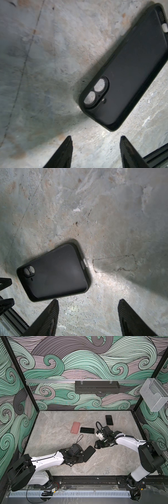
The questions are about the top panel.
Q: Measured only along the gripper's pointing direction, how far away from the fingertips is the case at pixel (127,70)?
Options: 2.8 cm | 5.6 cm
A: 5.6 cm
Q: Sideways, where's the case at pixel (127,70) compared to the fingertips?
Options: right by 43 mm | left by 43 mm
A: right by 43 mm
